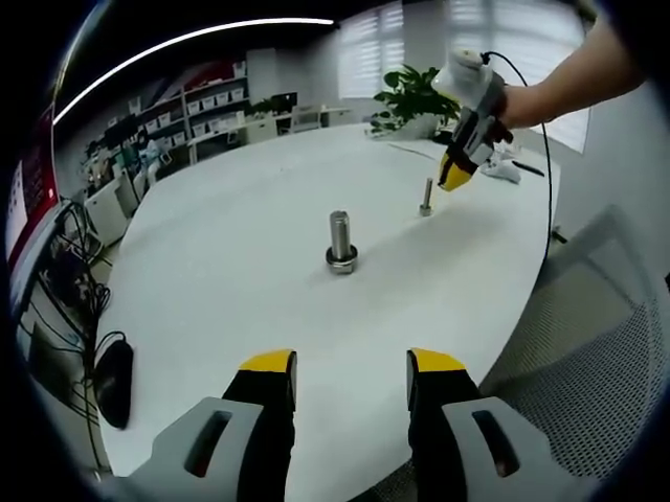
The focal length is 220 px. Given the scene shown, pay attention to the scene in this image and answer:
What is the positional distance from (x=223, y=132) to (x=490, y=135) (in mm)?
3156

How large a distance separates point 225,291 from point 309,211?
0.624 ft

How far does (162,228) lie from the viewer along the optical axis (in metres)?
0.36

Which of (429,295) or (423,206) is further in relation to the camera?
(423,206)

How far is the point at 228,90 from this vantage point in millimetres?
3399

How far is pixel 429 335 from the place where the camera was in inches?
7.28

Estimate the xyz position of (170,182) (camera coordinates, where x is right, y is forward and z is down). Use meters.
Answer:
(-0.719, 0.642, -0.290)

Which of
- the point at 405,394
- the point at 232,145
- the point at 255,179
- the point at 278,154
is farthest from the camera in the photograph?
the point at 232,145

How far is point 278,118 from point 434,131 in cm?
256.7

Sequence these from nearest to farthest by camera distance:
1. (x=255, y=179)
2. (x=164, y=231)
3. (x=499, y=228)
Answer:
(x=499, y=228), (x=164, y=231), (x=255, y=179)

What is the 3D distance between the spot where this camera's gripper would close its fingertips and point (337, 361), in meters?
0.06

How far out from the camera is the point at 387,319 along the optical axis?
0.662 feet

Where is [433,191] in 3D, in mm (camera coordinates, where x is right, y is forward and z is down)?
(174, 416, -127)

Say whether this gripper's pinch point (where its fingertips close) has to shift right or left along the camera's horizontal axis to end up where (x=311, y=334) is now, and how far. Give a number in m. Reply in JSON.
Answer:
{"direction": "left", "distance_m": 0.031}

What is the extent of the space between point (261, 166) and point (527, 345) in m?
0.71

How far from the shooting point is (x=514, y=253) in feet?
0.87

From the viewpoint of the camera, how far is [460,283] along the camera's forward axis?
22.9cm

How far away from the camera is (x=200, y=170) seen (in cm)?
67.2

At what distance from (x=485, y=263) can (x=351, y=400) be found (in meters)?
0.23

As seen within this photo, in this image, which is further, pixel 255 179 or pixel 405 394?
pixel 255 179

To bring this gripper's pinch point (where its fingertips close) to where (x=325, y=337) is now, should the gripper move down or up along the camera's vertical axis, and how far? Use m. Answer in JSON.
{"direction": "down", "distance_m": 0.024}

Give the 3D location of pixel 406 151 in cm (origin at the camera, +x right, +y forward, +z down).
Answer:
(19.4, 66.5, -34.5)

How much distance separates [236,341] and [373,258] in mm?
180

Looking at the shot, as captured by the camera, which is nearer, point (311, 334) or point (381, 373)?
point (381, 373)

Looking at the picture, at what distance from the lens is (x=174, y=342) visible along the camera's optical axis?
17.3 cm

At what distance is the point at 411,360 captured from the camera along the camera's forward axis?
0.309 feet

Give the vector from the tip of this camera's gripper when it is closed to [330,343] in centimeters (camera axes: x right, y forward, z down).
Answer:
(-1.4, 6.0, 2.8)
